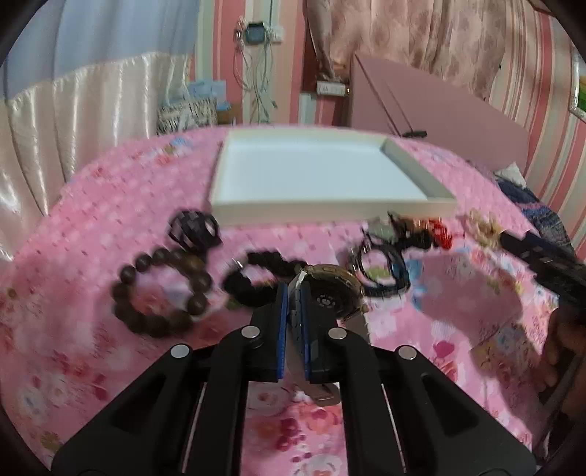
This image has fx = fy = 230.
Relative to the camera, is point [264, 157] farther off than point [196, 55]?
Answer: No.
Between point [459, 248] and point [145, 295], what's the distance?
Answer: Approximately 35.1 cm.
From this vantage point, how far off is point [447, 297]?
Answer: Approximately 17.9 cm.
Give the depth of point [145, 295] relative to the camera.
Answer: Approximately 16.2 cm.
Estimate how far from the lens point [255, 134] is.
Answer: Approximately 39.0 cm.
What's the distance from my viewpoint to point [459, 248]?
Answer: Approximately 23.3 cm.
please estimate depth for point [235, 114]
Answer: Approximately 97.3 cm.
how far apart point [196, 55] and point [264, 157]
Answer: Approximately 93.3 cm.
